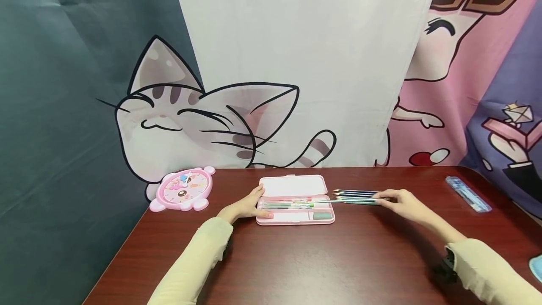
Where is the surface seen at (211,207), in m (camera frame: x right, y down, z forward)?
(-0.176, 0.176, 0.573)

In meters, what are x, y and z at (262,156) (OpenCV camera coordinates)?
(-0.033, 0.014, 0.663)

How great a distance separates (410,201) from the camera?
42.7cm

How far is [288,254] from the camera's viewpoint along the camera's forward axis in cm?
44.3

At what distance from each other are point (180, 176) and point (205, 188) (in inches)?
4.60

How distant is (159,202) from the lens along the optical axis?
584 millimetres

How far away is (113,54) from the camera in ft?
1.573

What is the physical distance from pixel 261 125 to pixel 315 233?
1.159ft

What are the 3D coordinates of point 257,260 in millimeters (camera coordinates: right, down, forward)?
(-33, 266, 441)

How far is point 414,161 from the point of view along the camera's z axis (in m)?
0.642

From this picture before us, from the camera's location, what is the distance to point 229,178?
0.675 meters

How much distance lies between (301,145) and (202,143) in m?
0.322

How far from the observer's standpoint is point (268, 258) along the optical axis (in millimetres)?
442

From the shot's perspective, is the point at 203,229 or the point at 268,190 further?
the point at 268,190

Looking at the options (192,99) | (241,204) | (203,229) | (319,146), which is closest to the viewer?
(203,229)

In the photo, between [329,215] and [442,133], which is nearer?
[329,215]

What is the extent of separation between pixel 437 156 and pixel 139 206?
921 mm

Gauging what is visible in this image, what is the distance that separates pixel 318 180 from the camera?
608mm

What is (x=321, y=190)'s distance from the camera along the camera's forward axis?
1.890ft

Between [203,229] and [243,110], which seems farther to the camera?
[243,110]

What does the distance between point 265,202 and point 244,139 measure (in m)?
0.224

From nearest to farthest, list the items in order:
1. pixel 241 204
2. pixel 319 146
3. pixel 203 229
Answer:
pixel 203 229
pixel 241 204
pixel 319 146

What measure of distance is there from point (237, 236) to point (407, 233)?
410 millimetres
